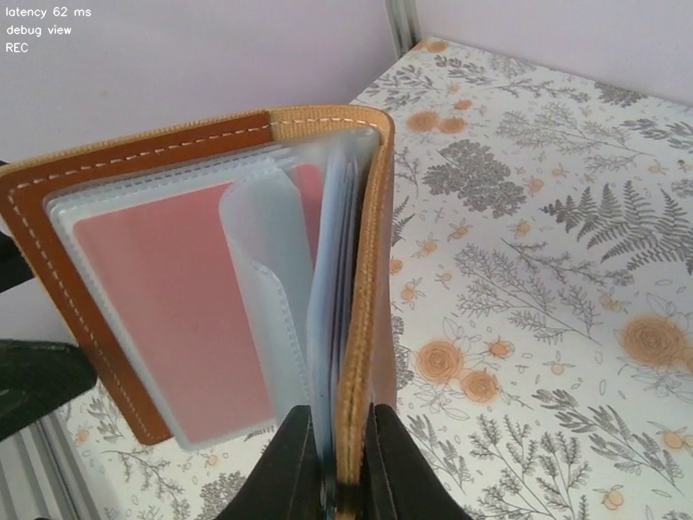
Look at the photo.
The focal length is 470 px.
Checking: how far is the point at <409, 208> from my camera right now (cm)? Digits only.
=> 53
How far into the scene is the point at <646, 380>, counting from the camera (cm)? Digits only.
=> 36
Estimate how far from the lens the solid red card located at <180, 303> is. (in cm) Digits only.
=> 11
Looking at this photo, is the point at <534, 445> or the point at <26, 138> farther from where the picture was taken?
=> point at <26, 138>
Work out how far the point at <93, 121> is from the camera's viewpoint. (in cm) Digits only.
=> 49
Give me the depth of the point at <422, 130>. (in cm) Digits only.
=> 59
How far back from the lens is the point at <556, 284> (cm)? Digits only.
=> 43
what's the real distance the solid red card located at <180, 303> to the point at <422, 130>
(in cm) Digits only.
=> 53
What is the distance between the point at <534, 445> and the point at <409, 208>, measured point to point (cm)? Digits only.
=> 27
